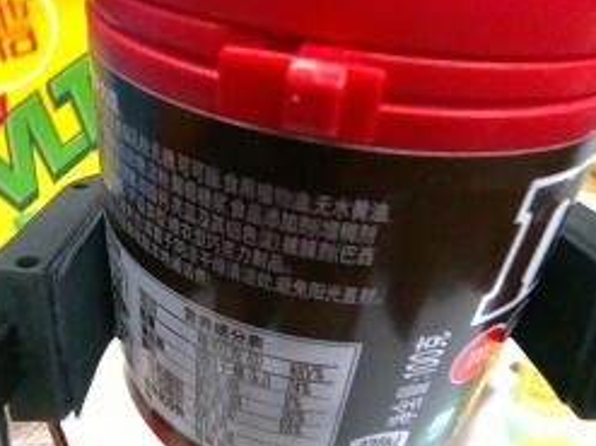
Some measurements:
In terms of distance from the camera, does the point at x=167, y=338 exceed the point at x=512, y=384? No
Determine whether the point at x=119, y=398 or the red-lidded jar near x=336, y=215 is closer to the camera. The red-lidded jar near x=336, y=215
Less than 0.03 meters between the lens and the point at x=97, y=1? No
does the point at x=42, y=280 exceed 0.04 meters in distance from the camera Yes
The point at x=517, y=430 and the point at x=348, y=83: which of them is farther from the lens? The point at x=517, y=430
